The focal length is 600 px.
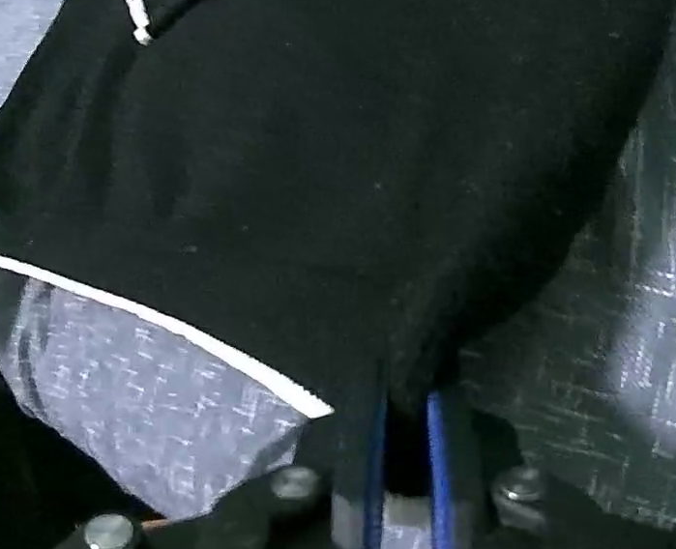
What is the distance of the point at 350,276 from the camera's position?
0.196 metres

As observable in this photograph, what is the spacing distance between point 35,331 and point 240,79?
21.6cm

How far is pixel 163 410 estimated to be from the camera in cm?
25.7

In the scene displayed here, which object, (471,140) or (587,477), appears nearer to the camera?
(587,477)

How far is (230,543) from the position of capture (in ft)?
0.229

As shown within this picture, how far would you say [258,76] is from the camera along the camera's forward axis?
244 mm

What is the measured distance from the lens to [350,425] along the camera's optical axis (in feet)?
0.318

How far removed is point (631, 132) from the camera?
5.98 inches

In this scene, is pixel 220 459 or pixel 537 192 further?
pixel 220 459

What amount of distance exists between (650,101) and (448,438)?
0.120m

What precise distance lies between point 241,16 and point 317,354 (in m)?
0.170

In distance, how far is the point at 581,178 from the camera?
0.146 metres

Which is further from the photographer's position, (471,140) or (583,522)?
(471,140)

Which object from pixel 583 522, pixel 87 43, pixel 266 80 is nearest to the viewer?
pixel 583 522

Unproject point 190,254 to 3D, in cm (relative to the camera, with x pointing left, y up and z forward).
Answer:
(6.3, 0.8, 24.5)

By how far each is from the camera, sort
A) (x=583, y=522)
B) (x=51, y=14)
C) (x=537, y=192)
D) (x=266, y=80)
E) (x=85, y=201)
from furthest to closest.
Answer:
(x=51, y=14)
(x=85, y=201)
(x=266, y=80)
(x=537, y=192)
(x=583, y=522)

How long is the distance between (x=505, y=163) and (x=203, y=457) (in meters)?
0.169

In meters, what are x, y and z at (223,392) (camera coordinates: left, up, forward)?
(0.047, -0.048, 0.236)

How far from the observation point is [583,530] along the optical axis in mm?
67

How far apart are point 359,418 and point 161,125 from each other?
22.8cm

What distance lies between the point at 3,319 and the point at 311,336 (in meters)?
0.294

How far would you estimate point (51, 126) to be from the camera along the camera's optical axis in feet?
1.142

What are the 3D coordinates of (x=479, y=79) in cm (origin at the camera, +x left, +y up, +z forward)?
(-4.4, 6.2, 17.8)
